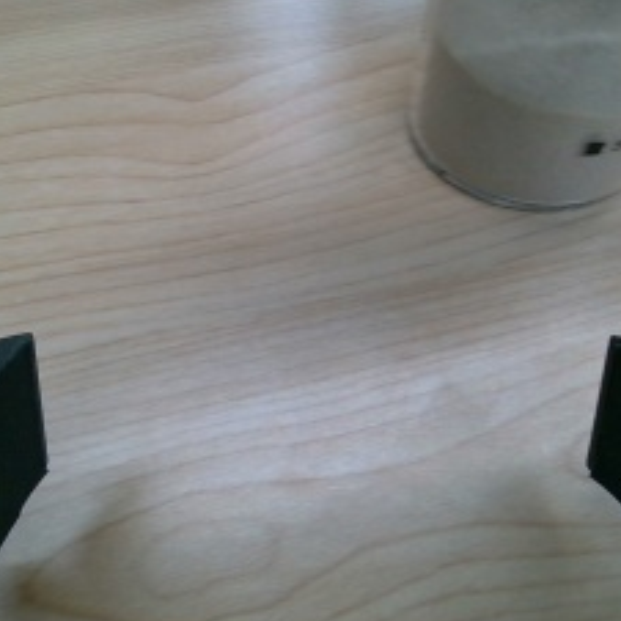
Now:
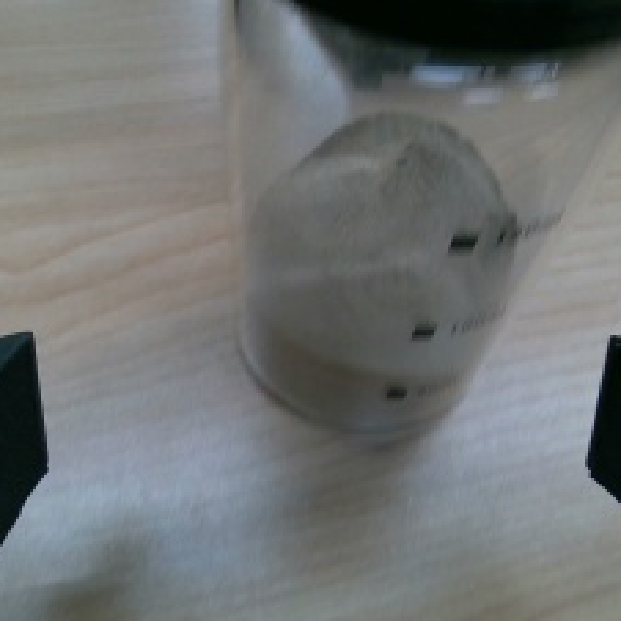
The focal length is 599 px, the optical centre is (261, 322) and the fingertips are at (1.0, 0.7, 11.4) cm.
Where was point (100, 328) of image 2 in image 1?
[279, 141]
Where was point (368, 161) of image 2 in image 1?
out of view
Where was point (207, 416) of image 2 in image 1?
[391, 205]
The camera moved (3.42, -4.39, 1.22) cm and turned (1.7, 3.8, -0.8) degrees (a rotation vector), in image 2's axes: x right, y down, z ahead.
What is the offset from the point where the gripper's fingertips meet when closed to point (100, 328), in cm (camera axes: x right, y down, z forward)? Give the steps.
Same point in image 1: (279, 141)
Lens distortion: small
With the camera's turn undone = (279, 141) rotated by (-1.7, -3.8, 0.8) degrees = (242, 160)
Disparity in y = 160 - 328 = -168 px
Pixels from centre = 160 - 322 = -162 px
Depth = (focal length * move down - pixels from centre * move ahead) / disparity = (599 * (-4.39) - (-162) * 1.22) / (-168) = (-2629.61 - (-197.64)) / (-168) = -2431.97 / (-168) = 14.5 cm
Right of the camera = (x - centre x) * depth / focal length = (100 - 261) * 14.5 / 599 = -3.9 cm
Down from the camera = (y - centre y) * depth / focal length = (328 - 322) * 14.5 / 599 = 0.1 cm
Offset = (right, down, depth) - fingertips = (-3.9, 0.1, 14.5) - (1.0, 0.7, 11.4) = (-4.9, -0.6, 3.1) cm
Between the fingers? no
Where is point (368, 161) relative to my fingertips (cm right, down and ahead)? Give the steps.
Same point in image 1: out of view, so can't triangulate
Estimated depth ~ 8.5 cm
Right of the camera = (x - centre x) * depth / focal length = (368 - 261) * 8.5 / 599 = 1.5 cm
Down from the camera = (y - centre y) * depth / focal length = (161 - 322) * 8.5 / 599 = -2.3 cm
Offset = (right, down, depth) - fingertips = (1.5, -2.3, 8.5) - (1.0, 0.7, 11.4) = (0.5, -3.0, -2.9) cm
Between the fingers? no
